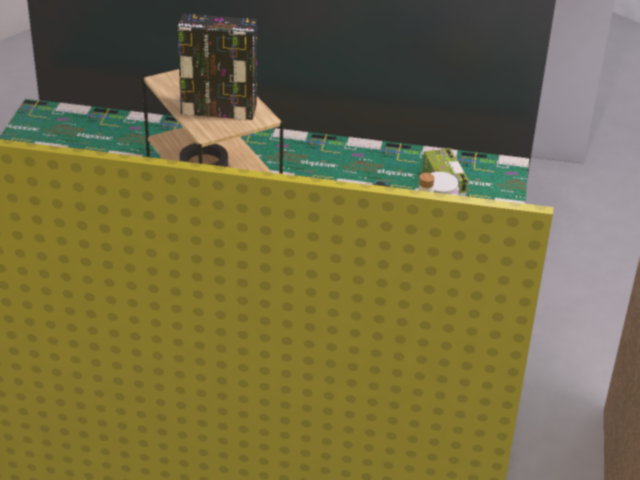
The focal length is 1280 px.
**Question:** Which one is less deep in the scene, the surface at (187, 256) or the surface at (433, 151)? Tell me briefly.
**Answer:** The surface at (187, 256), it seems.

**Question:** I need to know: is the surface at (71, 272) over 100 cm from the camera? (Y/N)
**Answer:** Y

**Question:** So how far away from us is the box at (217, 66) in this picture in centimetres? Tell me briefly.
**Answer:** Close to 261 cm.

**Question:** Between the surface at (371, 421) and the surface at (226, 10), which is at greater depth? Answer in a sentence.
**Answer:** The surface at (226, 10) is the more distant one.

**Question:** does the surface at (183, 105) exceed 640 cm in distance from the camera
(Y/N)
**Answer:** N

